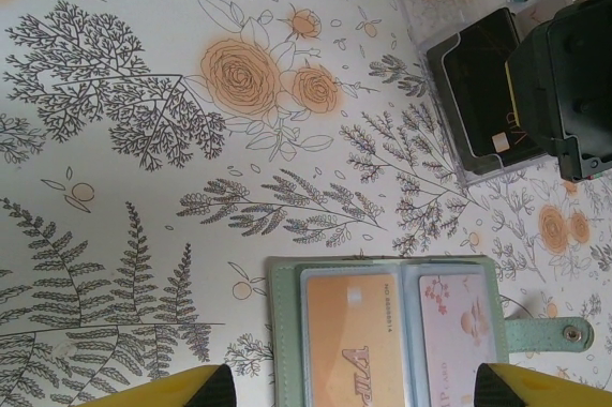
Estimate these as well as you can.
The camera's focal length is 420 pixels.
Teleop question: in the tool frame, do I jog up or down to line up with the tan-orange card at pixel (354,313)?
down

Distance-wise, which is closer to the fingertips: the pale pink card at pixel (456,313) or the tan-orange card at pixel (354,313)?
the tan-orange card

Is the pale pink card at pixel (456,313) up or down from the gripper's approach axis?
down

